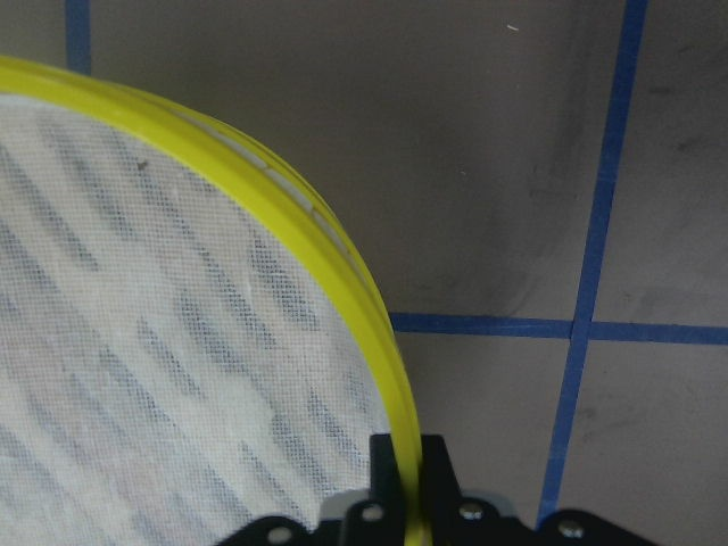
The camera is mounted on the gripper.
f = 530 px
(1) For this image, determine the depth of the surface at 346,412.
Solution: 17.9 cm.
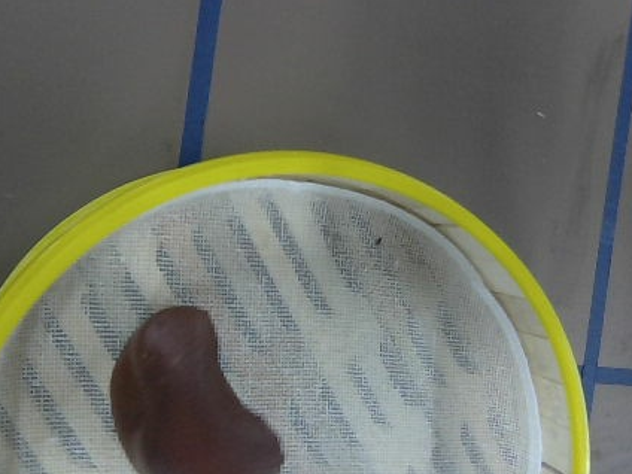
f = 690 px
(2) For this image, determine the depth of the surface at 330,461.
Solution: 25.8 cm.
